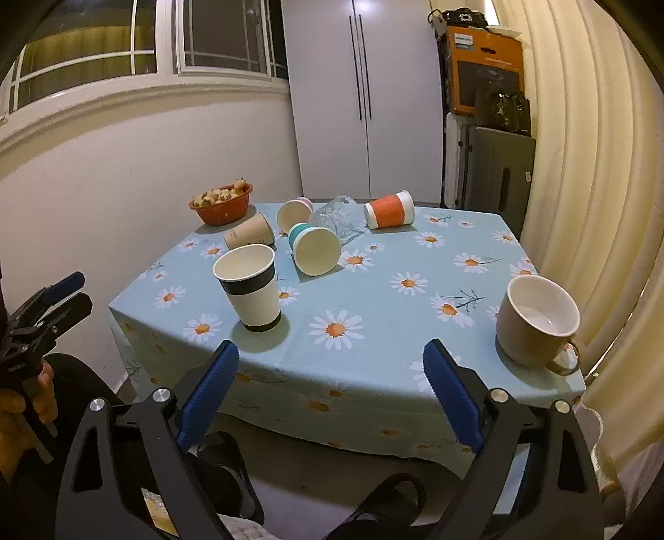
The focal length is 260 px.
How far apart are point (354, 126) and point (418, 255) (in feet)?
4.570

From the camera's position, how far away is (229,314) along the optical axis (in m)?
0.341

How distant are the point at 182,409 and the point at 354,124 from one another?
1733 mm

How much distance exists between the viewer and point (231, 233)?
44.4 cm

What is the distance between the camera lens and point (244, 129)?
3.666ft

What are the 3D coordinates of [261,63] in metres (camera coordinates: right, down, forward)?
(-0.410, -1.294, 1.104)

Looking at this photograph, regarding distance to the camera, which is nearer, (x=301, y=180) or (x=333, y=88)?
(x=333, y=88)

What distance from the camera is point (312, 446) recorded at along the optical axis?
527mm

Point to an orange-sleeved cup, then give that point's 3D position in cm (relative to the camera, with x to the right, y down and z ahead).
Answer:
[390, 210], at (12.0, -12.7, 47.5)

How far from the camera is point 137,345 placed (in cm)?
38.1

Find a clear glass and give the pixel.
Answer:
[336,218]

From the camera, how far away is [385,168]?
155.9 cm

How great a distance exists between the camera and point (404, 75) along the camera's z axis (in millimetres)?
1155

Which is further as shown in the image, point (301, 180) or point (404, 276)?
point (301, 180)

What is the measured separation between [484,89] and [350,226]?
1113 mm

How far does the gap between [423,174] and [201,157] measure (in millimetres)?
1327

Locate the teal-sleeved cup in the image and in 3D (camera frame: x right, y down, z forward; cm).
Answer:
(315, 249), at (-2.0, -4.1, 37.7)

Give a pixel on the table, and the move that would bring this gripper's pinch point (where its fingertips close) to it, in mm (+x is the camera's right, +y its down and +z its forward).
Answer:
(415,374), offset (87, 63, 108)

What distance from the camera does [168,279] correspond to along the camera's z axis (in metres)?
0.434

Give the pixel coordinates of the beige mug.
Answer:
[535, 320]

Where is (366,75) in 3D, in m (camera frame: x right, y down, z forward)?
(0.238, -1.258, 1.218)
